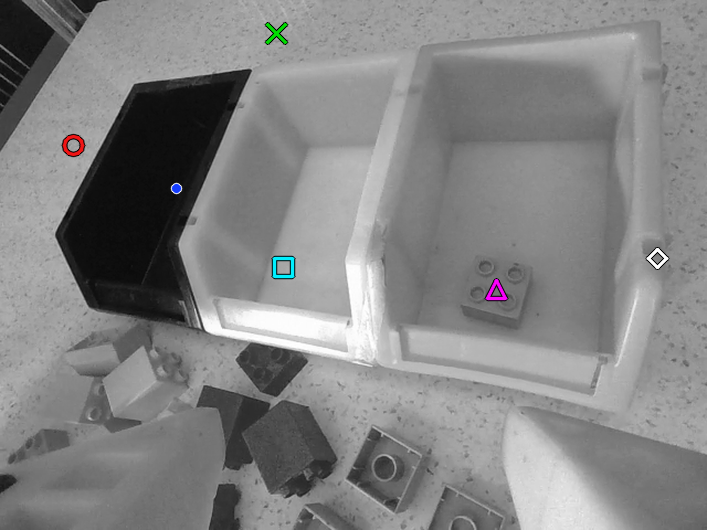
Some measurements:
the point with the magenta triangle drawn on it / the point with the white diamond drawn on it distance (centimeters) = 8
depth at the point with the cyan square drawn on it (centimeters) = 32
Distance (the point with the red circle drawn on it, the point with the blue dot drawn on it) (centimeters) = 22
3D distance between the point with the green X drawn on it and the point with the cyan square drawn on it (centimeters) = 28
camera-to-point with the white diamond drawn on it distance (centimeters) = 16
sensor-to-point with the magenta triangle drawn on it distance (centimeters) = 24
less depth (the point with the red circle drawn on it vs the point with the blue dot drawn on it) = point with the blue dot drawn on it
